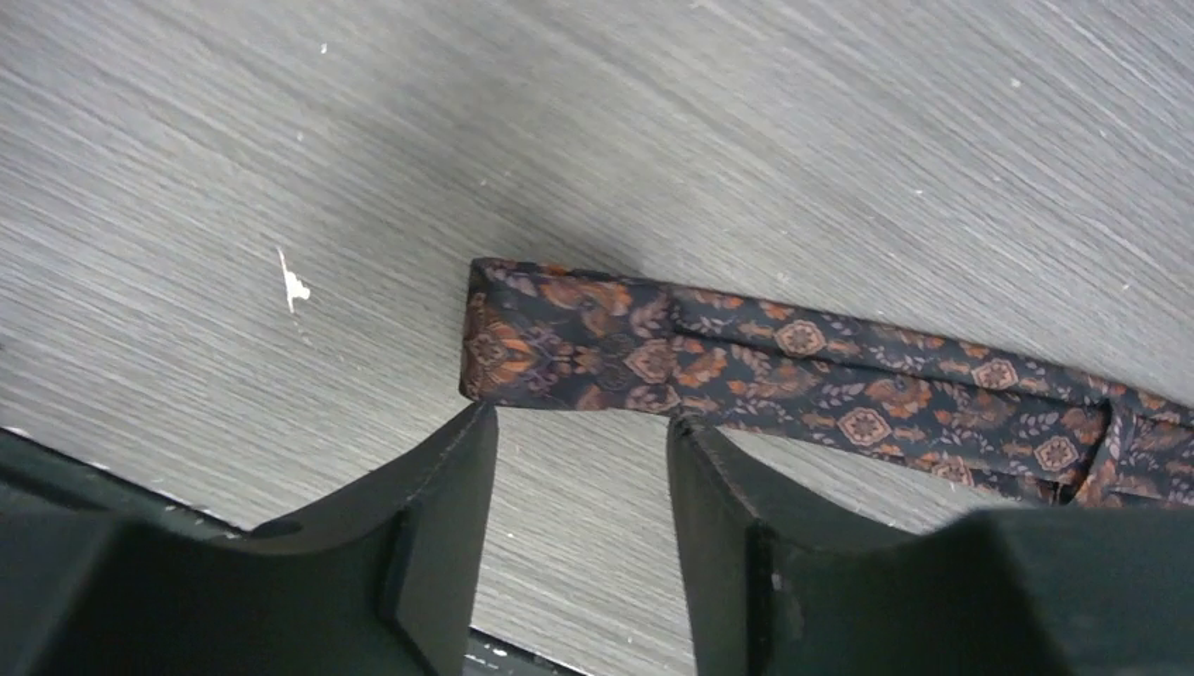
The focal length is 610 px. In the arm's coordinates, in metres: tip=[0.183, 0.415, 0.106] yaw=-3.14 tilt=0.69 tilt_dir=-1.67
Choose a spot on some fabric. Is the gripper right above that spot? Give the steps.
Fabric: pixel (586, 341)
Spot straight below the gripper: (566, 374)
Error right in the image ≈ 0.006 m
Error up in the image ≈ 0.010 m
Image right, in the arm's axes = (cos(yaw), sin(yaw)) = (cos(-3.14), sin(-3.14)) = (-1.000, -0.002)
Image up, in the arm's axes = (-sin(yaw), cos(yaw)) = (0.002, -1.000)
Move = error right × image right + error up × image up = 0.006 × (-1.000, -0.002) + 0.010 × (0.002, -1.000) = (-0.006, -0.010) m
Target = tip + move = (0.183, 0.415) + (-0.006, -0.010) = (0.177, 0.405) m
Distance to move = √((-0.006)² + (-0.010)²) = 0.012 m
Lined up (within 0.02 m)? 0.012 < 0.02, so yes
